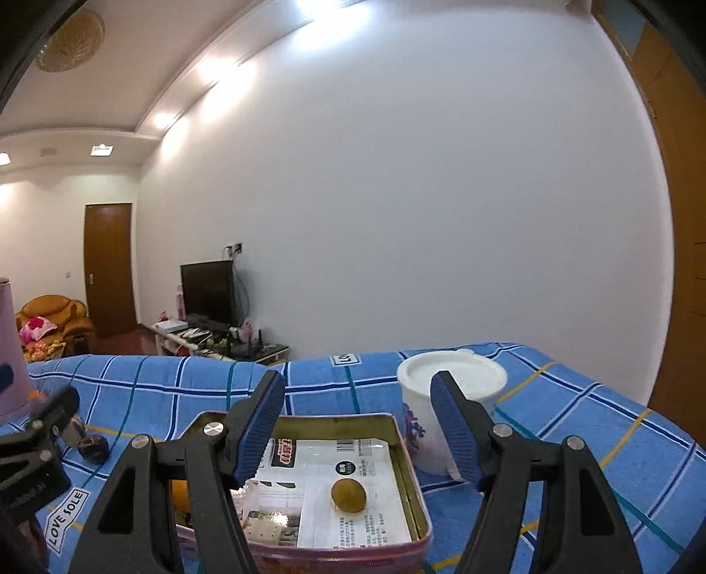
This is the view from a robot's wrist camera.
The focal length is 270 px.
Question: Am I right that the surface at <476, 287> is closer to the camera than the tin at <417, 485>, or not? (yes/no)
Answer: No.

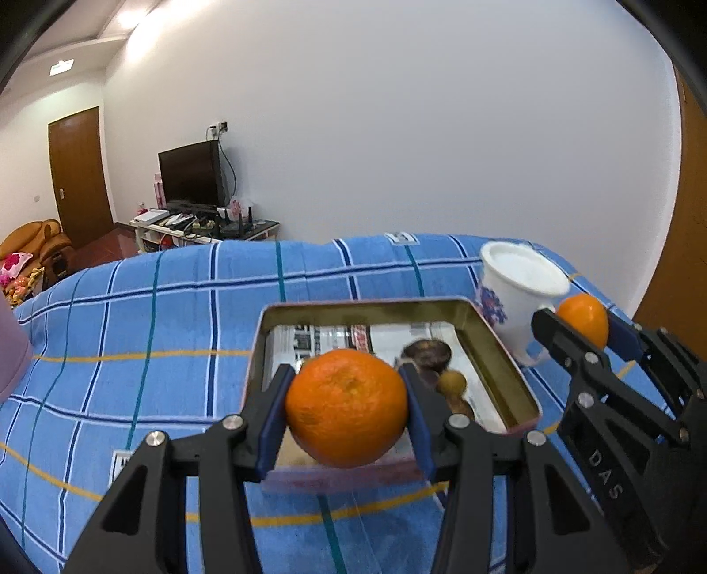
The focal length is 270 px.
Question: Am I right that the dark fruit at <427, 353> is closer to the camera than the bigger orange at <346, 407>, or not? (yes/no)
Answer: No.

